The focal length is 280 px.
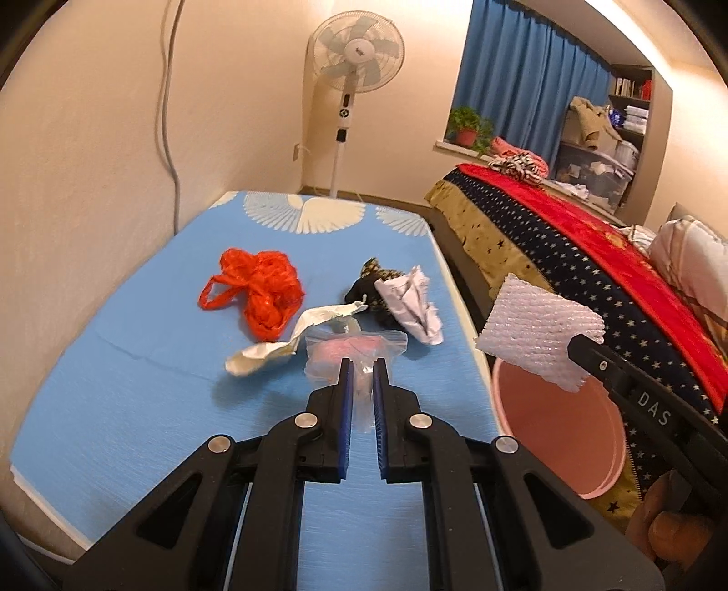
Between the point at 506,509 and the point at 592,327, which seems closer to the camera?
the point at 506,509

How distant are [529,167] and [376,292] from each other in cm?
98.7

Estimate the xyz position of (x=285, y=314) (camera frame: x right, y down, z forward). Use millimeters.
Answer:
(-81, 18, 282)

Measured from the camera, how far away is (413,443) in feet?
0.235

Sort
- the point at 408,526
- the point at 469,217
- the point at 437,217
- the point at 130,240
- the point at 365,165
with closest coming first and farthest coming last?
the point at 408,526, the point at 130,240, the point at 469,217, the point at 437,217, the point at 365,165

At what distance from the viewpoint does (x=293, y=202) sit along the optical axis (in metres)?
0.572

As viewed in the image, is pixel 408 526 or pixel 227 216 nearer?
pixel 408 526

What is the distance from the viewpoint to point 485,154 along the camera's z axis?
1583 millimetres

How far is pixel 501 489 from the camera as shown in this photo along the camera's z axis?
0.050 m

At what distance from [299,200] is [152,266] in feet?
1.146

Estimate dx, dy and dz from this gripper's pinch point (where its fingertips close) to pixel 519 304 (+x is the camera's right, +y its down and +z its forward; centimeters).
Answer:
(11.0, -3.0, 4.6)

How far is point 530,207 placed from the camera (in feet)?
1.900

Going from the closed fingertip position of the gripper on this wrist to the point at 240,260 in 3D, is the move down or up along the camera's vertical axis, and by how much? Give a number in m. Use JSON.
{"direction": "up", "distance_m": 0.078}

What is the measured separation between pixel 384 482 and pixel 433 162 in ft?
5.545

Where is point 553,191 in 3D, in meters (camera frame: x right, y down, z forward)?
(1.363, -0.762, 1.578)

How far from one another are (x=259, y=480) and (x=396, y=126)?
167.6 cm

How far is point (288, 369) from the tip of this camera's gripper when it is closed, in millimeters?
141

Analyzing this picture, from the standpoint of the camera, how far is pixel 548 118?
171.2cm

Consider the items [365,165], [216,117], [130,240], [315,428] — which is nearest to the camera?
[315,428]

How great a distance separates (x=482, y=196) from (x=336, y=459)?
3.006 ft

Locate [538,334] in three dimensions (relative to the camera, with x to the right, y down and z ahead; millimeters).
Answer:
(120, 26, 166)

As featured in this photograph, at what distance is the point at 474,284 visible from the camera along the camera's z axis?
2.609ft

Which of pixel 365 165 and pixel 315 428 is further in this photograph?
pixel 365 165

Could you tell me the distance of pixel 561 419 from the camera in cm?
34.8

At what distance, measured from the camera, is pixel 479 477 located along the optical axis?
0.062 meters

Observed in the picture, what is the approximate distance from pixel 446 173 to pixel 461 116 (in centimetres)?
46.0

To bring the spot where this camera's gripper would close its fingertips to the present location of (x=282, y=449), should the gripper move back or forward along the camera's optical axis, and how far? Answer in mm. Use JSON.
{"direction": "back", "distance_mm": 68}
